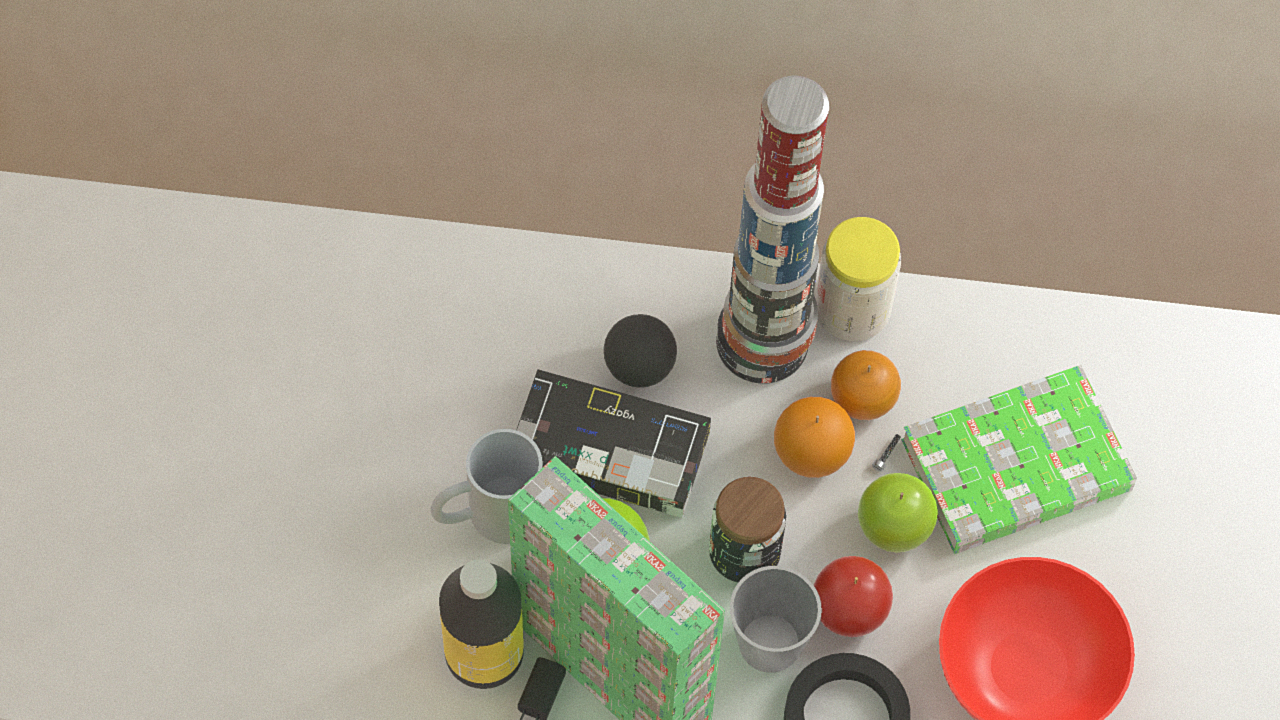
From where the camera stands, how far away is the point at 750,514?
8.722 feet

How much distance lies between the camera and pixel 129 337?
9.301 feet

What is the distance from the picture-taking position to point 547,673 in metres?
2.68

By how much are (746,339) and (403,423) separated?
0.32 meters

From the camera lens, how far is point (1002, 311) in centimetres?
286.3

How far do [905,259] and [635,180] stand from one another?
0.31 metres

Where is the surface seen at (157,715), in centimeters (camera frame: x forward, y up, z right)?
(267.9, -30.7, -41.7)

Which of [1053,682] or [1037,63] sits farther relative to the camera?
[1037,63]

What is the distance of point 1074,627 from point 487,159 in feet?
2.74

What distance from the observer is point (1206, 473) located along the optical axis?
110.06 inches

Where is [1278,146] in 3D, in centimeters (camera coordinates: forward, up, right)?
(297.3, 20.5, 61.3)

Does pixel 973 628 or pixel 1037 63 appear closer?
pixel 973 628

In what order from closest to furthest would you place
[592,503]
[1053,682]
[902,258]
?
[592,503]
[1053,682]
[902,258]

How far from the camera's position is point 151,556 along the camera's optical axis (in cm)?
274.2

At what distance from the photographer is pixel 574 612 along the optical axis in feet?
8.38

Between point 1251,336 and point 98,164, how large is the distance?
48.52 inches

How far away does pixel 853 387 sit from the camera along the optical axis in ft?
9.08
